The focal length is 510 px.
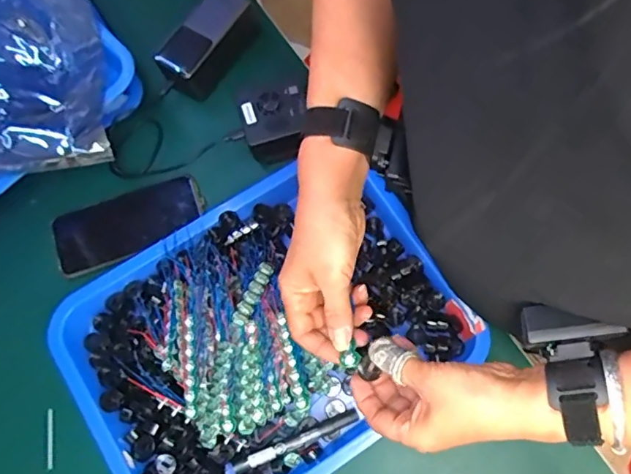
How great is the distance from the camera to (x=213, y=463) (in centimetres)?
50.9

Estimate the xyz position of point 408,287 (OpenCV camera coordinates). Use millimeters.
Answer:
(102, 55, 543)

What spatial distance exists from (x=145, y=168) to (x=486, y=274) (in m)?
0.451

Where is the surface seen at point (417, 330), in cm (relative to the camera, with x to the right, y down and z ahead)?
(11.1, 10.1, 53.2)

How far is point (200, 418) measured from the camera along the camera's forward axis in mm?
481

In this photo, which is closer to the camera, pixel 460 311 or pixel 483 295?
pixel 483 295

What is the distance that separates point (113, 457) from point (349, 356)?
0.286m

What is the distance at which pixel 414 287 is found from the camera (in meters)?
0.541

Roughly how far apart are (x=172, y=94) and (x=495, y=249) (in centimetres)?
48.7

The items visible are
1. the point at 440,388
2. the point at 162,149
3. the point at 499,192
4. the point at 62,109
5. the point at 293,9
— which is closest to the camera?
the point at 499,192

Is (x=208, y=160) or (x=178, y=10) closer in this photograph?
(x=208, y=160)

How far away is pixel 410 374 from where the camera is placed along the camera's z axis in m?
0.357

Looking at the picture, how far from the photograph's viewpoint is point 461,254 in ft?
1.215

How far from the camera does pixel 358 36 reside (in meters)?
0.381

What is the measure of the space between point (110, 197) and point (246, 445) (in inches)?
13.06

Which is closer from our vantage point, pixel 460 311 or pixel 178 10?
pixel 460 311

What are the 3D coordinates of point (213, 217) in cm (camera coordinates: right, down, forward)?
(-10.6, -1.8, 58.9)

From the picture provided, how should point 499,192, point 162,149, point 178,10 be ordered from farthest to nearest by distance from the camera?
1. point 178,10
2. point 162,149
3. point 499,192

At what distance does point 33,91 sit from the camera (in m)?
0.614

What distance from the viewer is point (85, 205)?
0.645 metres

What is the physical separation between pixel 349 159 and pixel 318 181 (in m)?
0.030

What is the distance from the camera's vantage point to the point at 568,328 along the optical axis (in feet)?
1.061

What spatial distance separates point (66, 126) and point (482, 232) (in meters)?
0.459
